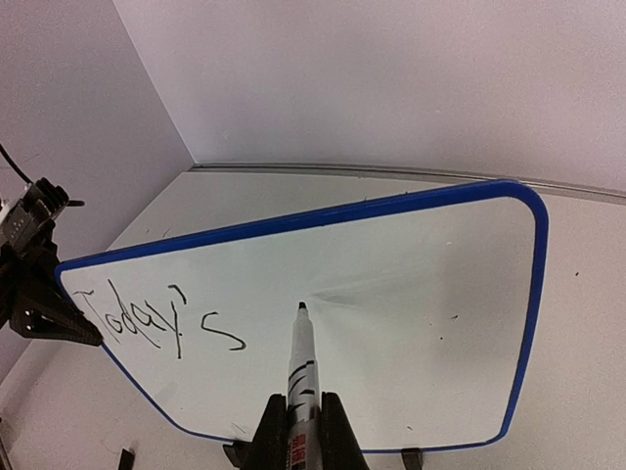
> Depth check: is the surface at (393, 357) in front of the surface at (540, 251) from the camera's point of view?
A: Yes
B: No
B
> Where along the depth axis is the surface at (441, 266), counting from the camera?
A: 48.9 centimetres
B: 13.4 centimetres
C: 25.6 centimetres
B
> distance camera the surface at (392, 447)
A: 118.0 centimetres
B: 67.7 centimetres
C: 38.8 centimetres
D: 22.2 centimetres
D
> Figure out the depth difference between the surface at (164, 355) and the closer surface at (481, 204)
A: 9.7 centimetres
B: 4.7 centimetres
A
